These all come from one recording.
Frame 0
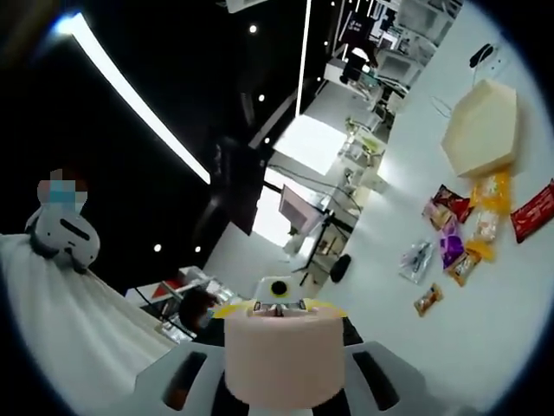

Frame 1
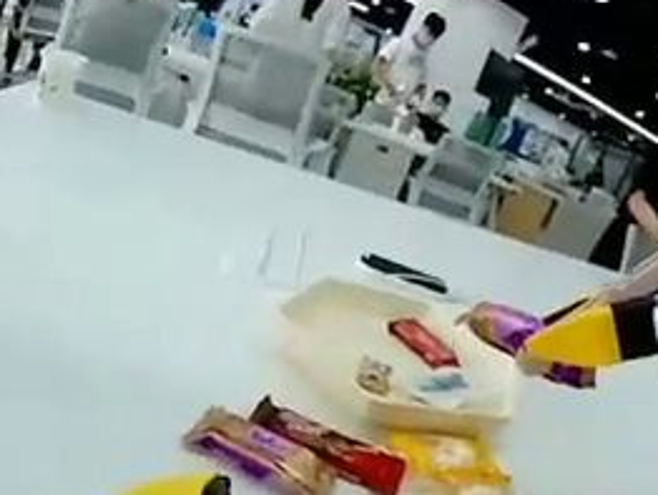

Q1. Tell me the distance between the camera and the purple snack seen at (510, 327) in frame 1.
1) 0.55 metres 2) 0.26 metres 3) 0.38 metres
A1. 2)

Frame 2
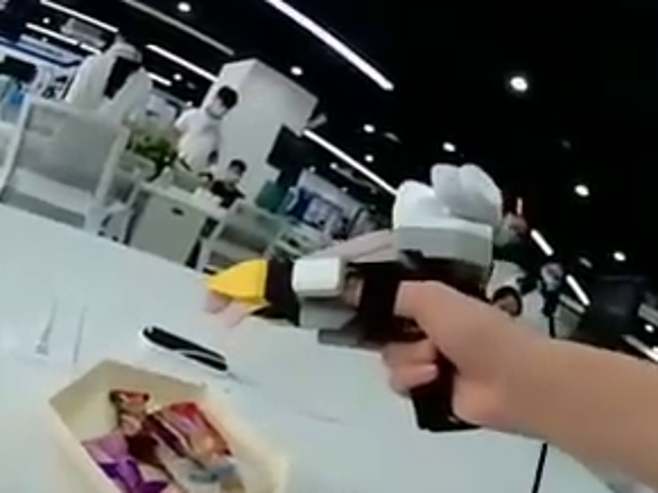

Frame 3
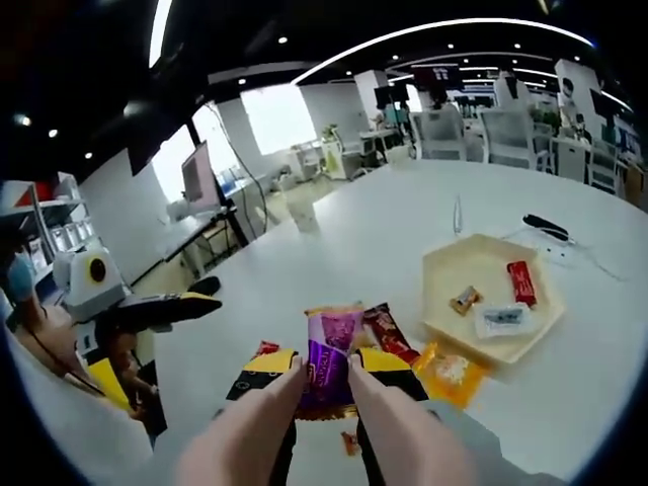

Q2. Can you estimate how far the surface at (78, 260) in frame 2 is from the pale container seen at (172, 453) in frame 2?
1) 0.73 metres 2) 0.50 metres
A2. 2)

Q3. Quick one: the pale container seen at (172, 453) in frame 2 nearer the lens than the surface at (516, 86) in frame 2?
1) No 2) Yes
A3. 2)

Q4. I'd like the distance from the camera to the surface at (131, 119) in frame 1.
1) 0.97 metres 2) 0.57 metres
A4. 1)

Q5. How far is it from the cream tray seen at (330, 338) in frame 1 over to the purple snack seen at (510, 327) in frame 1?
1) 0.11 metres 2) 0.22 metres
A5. 2)

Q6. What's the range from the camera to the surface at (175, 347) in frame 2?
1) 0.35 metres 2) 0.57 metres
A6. 2)

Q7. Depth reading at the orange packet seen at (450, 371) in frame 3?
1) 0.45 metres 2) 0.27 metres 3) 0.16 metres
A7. 3)

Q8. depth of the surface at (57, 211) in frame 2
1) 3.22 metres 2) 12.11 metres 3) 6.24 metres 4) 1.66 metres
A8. 4)

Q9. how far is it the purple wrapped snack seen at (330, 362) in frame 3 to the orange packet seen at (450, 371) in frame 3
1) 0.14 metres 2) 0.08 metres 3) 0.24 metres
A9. 1)

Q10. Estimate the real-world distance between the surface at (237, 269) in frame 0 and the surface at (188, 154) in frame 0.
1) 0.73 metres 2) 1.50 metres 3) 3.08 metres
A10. 3)

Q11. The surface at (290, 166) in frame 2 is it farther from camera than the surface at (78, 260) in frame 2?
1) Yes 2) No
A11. 1)

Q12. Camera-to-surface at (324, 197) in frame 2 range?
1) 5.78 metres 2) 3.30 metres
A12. 1)

